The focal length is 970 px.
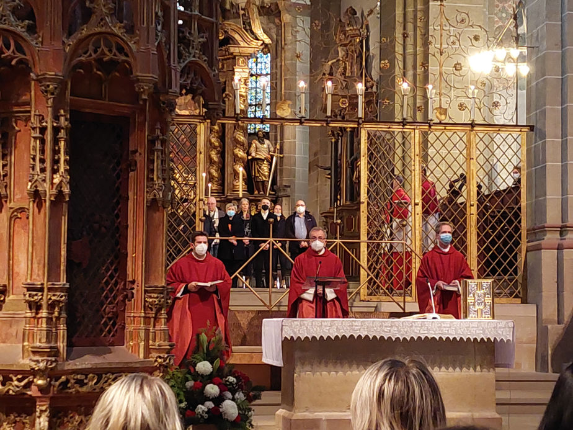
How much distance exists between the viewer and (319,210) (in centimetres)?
2258

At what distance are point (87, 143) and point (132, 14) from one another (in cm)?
95

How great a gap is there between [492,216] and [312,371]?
21.0 feet

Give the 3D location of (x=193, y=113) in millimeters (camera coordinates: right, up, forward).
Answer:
(-1576, 1729, 16547)

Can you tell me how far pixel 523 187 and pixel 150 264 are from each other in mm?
9036

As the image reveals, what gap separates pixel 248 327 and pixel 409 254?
9.94 ft

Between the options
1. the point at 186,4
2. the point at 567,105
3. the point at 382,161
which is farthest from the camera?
the point at 382,161

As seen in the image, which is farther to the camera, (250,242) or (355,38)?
(355,38)

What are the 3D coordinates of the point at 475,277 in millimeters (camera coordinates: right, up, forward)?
(2721, -891, 13977)

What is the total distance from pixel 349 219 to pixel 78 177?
38.1ft

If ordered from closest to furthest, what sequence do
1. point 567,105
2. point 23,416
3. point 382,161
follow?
point 23,416, point 567,105, point 382,161

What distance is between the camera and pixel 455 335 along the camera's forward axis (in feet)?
31.5

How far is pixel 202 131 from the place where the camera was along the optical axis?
13719 mm

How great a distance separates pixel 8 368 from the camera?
572cm

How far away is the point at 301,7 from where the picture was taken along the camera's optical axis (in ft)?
74.8

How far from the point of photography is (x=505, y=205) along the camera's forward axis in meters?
14.7

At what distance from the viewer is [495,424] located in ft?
32.3

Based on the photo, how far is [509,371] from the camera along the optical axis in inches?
519

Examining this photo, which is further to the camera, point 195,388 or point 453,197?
point 453,197

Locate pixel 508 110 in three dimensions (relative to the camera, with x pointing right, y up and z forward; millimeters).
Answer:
(4679, 2206, 20484)

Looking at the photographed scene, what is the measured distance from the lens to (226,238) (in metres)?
13.1

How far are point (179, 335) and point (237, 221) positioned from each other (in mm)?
4796
